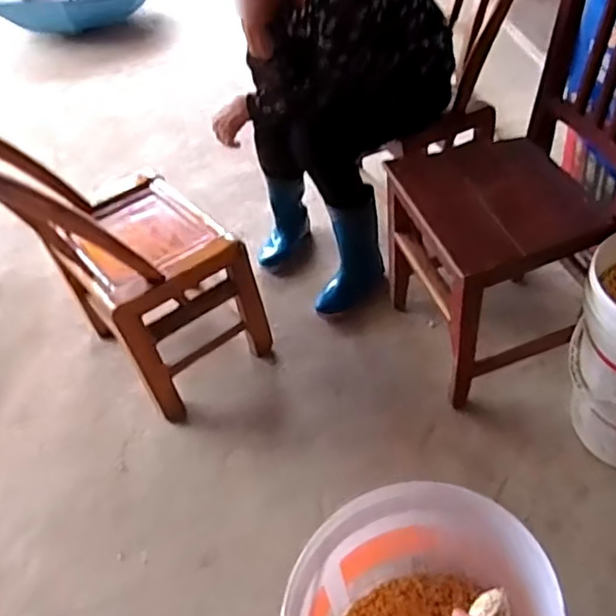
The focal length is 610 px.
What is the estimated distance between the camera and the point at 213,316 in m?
1.36

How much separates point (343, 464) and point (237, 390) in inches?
12.24

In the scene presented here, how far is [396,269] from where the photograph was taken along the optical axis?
4.531 ft

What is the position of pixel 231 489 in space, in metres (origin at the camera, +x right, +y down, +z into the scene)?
(-0.140, 0.347, 1.182)

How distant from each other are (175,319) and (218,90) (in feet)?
4.79

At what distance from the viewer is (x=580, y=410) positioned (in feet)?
3.64

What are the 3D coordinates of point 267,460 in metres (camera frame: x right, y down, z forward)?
(-0.073, 0.299, 1.208)

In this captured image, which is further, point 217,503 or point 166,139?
point 166,139

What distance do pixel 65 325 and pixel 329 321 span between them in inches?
24.95

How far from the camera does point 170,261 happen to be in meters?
1.18

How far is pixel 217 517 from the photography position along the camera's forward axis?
1.15 metres

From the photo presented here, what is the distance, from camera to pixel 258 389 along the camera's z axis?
134.0cm

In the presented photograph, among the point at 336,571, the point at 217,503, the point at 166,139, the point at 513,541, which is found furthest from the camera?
the point at 166,139

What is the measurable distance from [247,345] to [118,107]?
4.579 feet

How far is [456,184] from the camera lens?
1.05 metres

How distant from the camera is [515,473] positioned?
1085 millimetres

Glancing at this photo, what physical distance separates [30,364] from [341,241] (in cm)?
76.5

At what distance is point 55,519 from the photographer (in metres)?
1.20

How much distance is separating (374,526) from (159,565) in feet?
1.68

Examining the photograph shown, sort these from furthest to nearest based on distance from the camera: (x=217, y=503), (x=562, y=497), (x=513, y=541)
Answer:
1. (x=217, y=503)
2. (x=562, y=497)
3. (x=513, y=541)

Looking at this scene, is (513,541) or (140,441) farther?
(140,441)

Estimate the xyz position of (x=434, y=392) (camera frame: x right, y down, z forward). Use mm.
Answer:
(270, 178, 1255)

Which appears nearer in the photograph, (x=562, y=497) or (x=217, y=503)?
(x=562, y=497)
